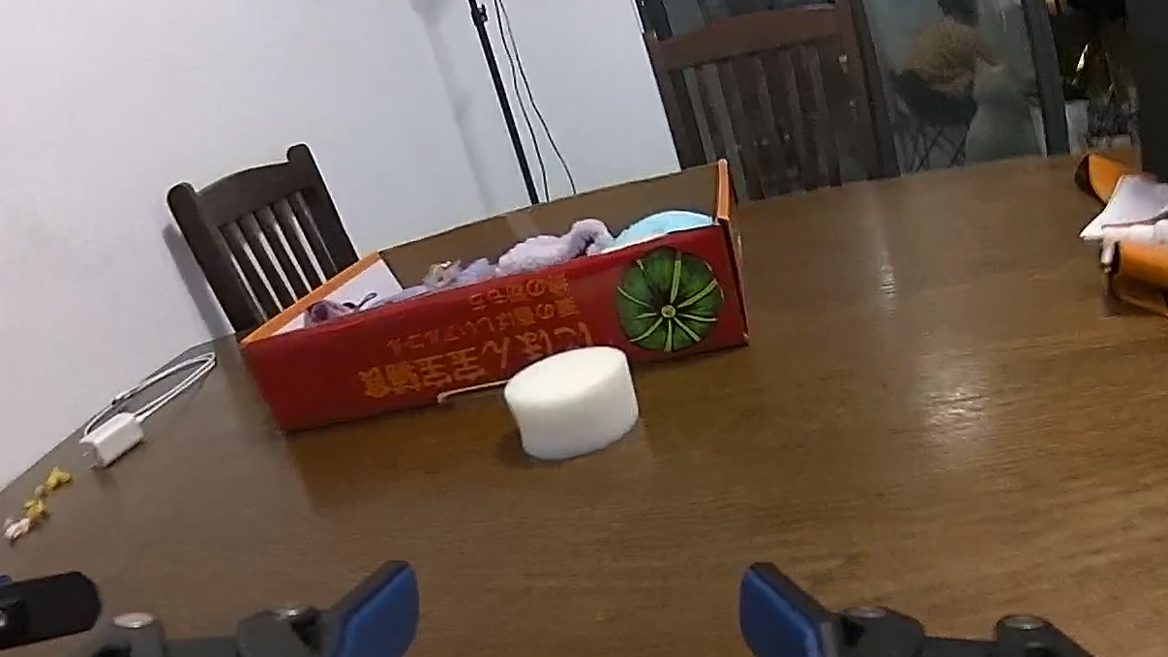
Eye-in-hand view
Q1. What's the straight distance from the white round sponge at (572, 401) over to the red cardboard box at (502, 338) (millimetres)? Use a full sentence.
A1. The 3D distance between the white round sponge at (572, 401) and the red cardboard box at (502, 338) comes to 102 mm.

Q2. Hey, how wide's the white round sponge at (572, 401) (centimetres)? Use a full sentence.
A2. Edge to edge, the white round sponge at (572, 401) spans 5.8 cm.

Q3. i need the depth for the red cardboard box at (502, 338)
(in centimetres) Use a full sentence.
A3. The camera sees the red cardboard box at (502, 338) at a depth of 40.9 cm.

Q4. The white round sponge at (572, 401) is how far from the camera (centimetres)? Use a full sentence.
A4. Looking through the camera, the white round sponge at (572, 401) is about 32.3 cm away.

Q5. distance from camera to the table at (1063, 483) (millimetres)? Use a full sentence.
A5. Looking through the camera, the table at (1063, 483) is about 210 mm away.

